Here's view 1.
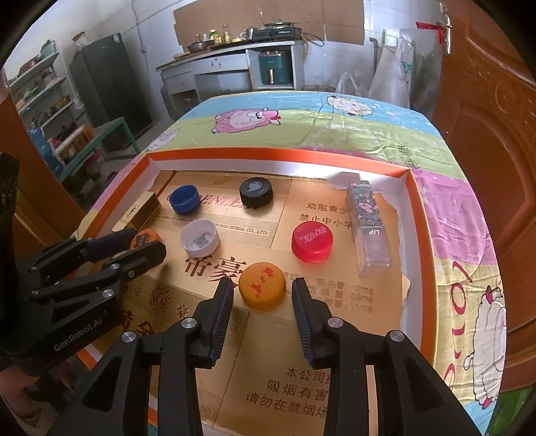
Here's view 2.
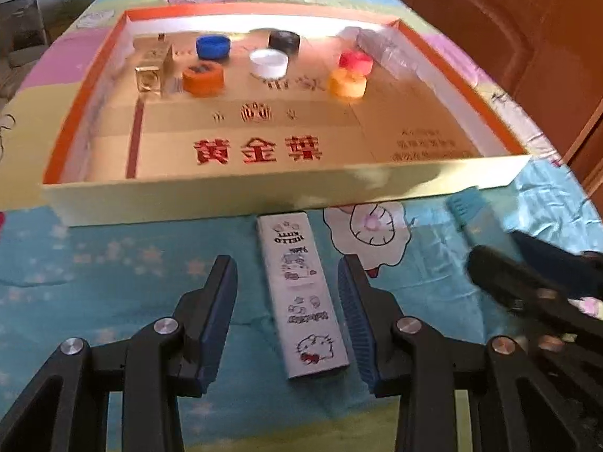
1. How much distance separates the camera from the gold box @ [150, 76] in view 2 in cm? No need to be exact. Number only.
21
